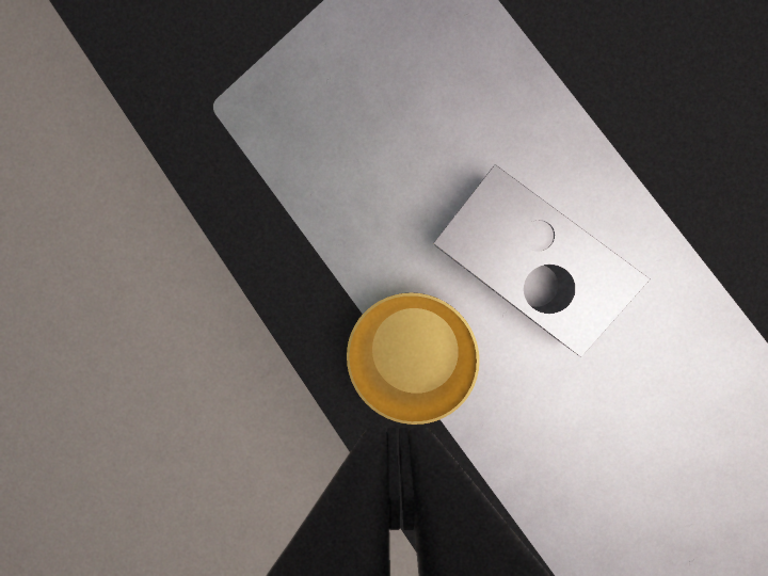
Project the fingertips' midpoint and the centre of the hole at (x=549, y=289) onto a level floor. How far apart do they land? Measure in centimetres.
9.1
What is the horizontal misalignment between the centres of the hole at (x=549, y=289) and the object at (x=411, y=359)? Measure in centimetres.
11.5
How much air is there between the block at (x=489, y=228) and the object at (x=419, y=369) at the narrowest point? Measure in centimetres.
2.9
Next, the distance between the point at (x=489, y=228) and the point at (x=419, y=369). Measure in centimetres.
13.3
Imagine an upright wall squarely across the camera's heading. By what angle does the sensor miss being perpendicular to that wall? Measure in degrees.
9
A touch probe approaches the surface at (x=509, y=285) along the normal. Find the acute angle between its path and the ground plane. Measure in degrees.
90
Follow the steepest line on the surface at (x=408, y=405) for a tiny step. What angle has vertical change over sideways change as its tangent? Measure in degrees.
60
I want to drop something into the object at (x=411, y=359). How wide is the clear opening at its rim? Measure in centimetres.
10.0
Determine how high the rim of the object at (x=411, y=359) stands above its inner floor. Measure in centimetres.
3.1
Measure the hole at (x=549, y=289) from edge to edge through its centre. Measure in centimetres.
3.6
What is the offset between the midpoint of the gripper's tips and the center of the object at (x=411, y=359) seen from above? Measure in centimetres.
2.9
